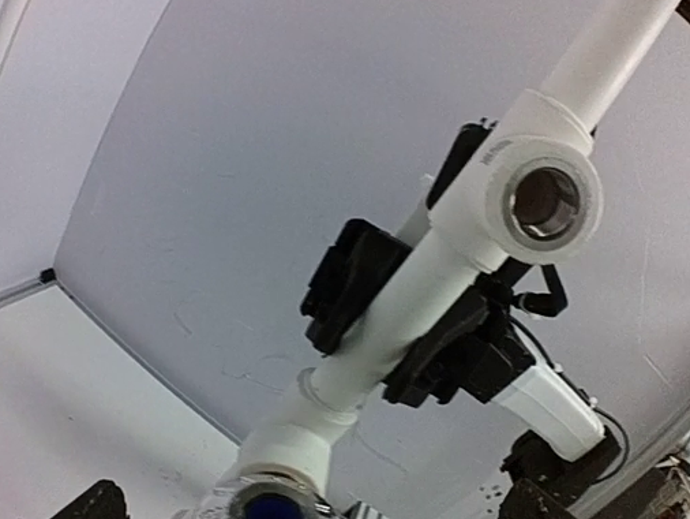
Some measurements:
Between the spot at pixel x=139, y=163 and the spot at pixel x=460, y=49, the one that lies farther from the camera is the spot at pixel x=139, y=163.
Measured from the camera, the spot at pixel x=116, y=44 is 0.589 meters away.
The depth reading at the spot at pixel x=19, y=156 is 0.550 meters.
